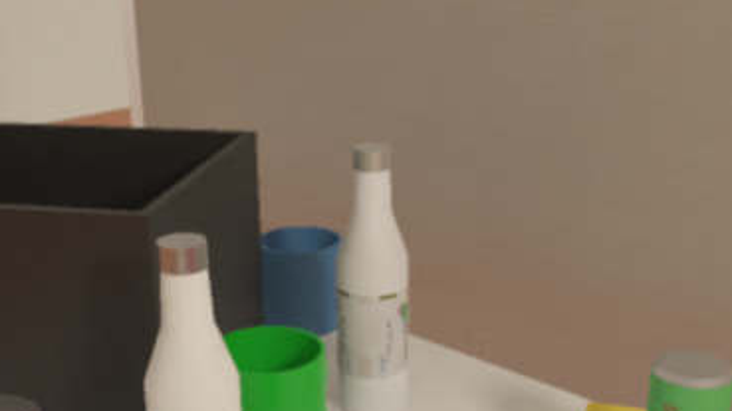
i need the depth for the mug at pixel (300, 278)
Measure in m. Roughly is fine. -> Estimated at 1.07m.
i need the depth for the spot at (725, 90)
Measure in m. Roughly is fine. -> Estimated at 0.99m.
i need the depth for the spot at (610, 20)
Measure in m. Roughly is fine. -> Estimated at 1.05m.
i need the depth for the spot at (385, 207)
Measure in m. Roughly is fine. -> Estimated at 0.88m.
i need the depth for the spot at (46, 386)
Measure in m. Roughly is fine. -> Estimated at 0.80m.
